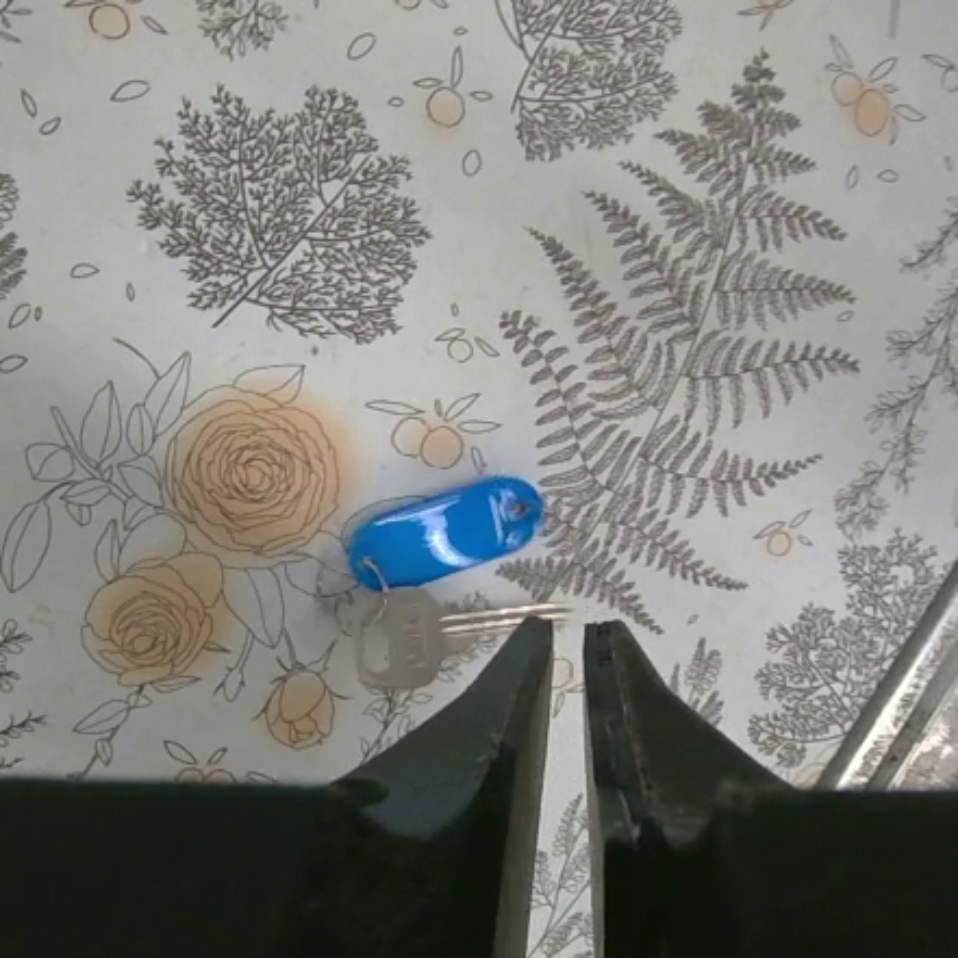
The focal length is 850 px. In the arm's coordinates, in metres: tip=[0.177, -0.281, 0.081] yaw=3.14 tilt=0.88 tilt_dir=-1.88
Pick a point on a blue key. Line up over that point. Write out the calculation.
Blue key: pixel (426, 541)
Where the gripper would land: (472, 592)
Gap right in the image ≈ -0.013 m
Gap up in the image ≈ 0.014 m
Image right, in the arm's axes = (cos(yaw), sin(yaw)) = (cos(3.14), sin(3.14)) = (-1.000, 0.002)
Image up, in the arm's axes = (-sin(yaw), cos(yaw)) = (-0.002, -1.000)
Move = gap right × image right + gap up × image up = -0.013 × (-1.000, 0.002) + 0.014 × (-0.002, -1.000) = (0.013, -0.014) m
New position = tip + move = (0.177, -0.281) + (0.013, -0.014) = (0.190, -0.295) m
Distance to move = √(0.013² + (-0.014)²) = 0.019 m
Lined up already (within 0.02 m)? 0.019 < 0.02, so yes
